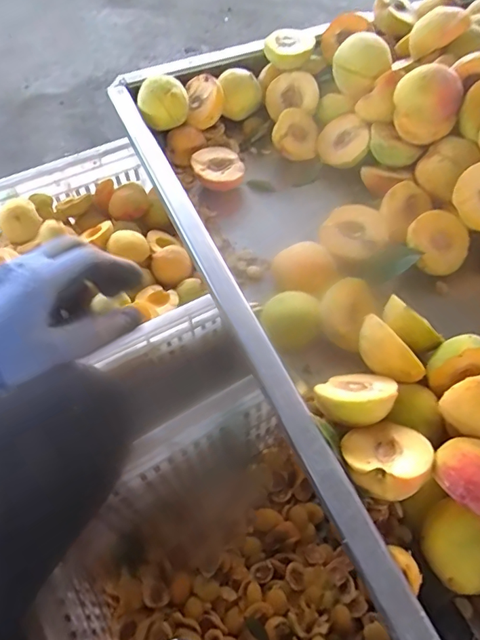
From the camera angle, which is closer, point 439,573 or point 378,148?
point 439,573

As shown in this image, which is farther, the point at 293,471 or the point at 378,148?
the point at 293,471

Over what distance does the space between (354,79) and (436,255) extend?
0.222 metres

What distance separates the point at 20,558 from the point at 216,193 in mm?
411

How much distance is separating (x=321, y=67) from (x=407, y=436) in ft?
1.509

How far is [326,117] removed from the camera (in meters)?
0.555

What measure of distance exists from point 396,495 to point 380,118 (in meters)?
0.395

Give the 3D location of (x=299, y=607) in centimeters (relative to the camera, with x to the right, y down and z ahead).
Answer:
(7.9, 38.2, 62.1)

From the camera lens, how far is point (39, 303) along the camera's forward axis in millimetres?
295

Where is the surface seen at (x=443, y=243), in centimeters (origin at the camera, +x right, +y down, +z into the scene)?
(19.6, -7.4, 45.2)

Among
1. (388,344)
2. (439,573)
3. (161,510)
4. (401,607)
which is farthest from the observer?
(161,510)

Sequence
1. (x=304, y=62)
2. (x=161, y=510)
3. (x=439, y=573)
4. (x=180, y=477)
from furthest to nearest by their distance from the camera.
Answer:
1. (x=161, y=510)
2. (x=180, y=477)
3. (x=304, y=62)
4. (x=439, y=573)

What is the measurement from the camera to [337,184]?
522 mm

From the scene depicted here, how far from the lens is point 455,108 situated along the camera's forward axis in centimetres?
46.2

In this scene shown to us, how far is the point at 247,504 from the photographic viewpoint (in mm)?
710

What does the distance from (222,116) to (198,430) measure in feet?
1.243

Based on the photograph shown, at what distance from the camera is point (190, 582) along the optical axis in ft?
2.058

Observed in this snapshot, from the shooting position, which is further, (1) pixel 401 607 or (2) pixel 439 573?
(2) pixel 439 573

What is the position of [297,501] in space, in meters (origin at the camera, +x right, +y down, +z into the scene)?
(0.089, 0.281, 0.725)

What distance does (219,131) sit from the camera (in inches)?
22.27

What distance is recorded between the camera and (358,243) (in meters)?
0.460

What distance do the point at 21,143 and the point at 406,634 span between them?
1388mm

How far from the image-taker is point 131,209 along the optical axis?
766mm
